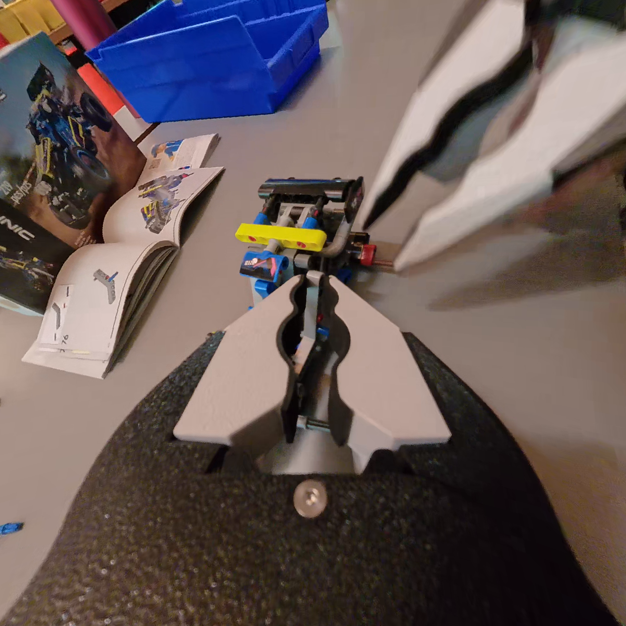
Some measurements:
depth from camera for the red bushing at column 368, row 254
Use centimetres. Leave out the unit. 19.3
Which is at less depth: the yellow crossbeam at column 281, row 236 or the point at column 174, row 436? point at column 174, row 436
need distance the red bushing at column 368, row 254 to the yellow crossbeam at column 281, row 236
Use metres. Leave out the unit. 0.074
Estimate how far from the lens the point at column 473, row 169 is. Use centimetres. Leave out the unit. 10.9
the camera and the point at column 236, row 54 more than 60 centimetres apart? No.
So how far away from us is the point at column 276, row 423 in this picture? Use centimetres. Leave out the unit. 7.0
